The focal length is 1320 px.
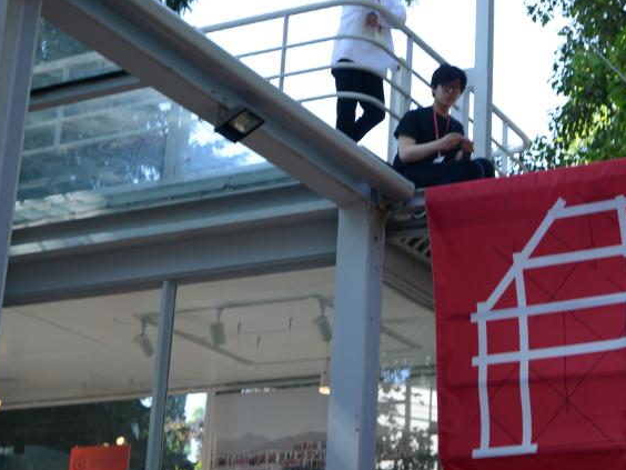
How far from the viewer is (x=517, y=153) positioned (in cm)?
1470

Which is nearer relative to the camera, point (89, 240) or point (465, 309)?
point (465, 309)

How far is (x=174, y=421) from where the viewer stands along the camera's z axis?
29.1 feet

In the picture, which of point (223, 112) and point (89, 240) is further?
point (89, 240)

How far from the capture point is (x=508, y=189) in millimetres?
7957

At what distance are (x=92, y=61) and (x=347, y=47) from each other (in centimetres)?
260

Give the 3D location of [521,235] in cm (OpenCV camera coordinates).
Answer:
(125, 0, 788)

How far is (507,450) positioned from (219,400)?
2.17 meters

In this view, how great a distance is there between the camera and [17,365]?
9.54 m

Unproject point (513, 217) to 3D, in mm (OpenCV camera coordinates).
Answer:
(1214, -107, 7936)

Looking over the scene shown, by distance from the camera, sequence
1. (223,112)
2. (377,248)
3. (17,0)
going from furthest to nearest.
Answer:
(377,248)
(223,112)
(17,0)

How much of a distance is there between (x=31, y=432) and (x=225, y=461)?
143 cm

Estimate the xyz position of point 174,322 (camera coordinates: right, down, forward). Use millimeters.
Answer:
(-954, 606, 9233)

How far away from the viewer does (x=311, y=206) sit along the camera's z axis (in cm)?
877

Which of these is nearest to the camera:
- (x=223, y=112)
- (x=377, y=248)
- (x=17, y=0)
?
(x=17, y=0)

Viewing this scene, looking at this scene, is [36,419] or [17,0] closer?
[17,0]

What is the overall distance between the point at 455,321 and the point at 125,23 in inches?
113

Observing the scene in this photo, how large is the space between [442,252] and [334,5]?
2.22m

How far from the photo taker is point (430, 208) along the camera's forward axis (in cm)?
834

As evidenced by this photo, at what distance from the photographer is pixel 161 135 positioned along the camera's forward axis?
9.20 metres

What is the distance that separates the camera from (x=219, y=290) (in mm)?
9208

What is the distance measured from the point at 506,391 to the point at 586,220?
3.64ft

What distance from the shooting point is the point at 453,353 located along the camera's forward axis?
314 inches
